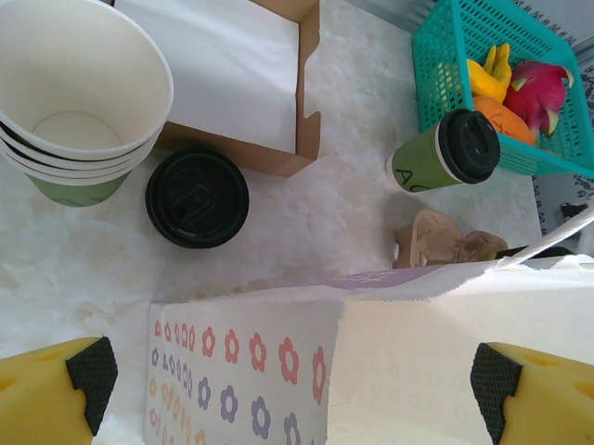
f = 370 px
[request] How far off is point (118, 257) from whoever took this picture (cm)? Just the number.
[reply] 31.2
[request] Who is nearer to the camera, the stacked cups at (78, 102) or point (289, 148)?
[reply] stacked cups at (78, 102)
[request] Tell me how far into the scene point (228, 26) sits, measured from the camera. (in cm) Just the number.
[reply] 40.2
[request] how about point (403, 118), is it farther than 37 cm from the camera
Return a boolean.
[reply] true
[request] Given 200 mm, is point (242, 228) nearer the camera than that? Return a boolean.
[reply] false
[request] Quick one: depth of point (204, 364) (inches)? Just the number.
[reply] 7.0
